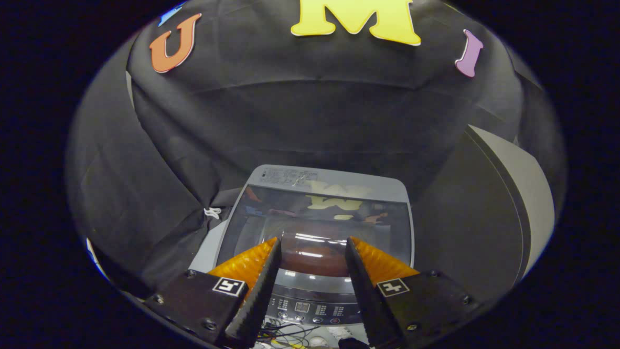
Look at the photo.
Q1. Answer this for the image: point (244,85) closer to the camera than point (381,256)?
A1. no

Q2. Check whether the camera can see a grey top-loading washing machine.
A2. yes

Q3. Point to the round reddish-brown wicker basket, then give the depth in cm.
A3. not in view

